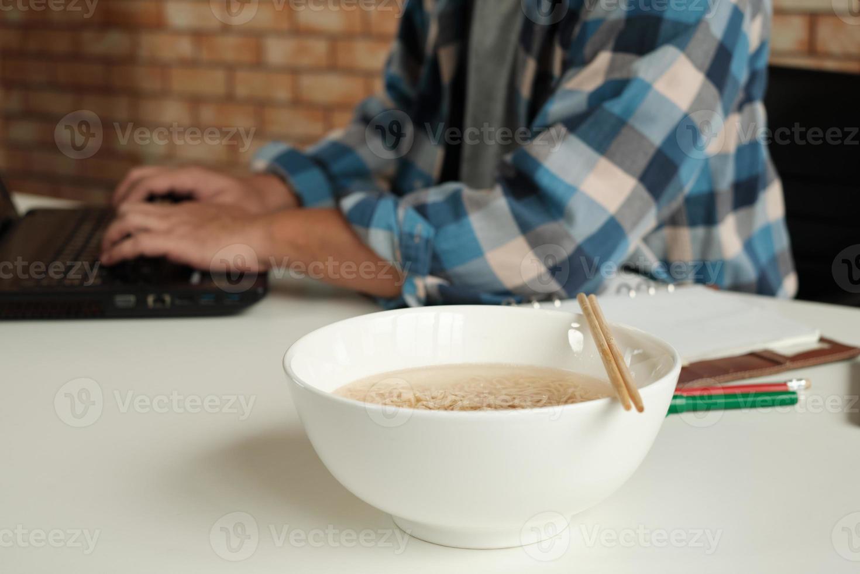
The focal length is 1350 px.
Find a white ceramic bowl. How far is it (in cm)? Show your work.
Pixel: (477, 447)
Edge pixels: (298, 409), (655, 433)
Size in the image = √((655 − 298)² + (433 − 409)²) = 358 px
Actual size ≈ 16.2 cm
Distance from the camera = focal length × actual size ÷ size in the image = 1350 × 16.2 ÷ 358 = 61.1 cm
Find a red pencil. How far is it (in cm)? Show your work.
Pixel: (744, 387)
Edge pixels: (675, 392), (809, 384)
Size in the image = √((809 − 675)² + (392 − 384)²) = 134 px
Actual size ≈ 8.0 cm
Distance from the camera = focal length × actual size ÷ size in the image = 1350 × 8.0 ÷ 134 = 80.6 cm
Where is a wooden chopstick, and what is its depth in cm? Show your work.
Pixel: (605, 352)
Edge pixels: (580, 293), (629, 410)
Size in the image = √((629 − 580)² + (410 − 293)²) = 127 px
Actual size ≈ 6.0 cm
Distance from the camera = focal length × actual size ÷ size in the image = 1350 × 6.0 ÷ 127 = 63.8 cm
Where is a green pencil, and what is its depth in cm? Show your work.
Pixel: (732, 401)
Edge pixels: (670, 405), (795, 397)
Size in the image = √((795 − 670)² + (405 − 397)²) = 125 px
Actual size ≈ 7.3 cm
Distance from the camera = focal length × actual size ÷ size in the image = 1350 × 7.3 ÷ 125 = 78.8 cm
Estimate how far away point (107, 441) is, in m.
0.755
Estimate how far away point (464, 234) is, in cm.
97.5
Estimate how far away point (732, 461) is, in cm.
72.7
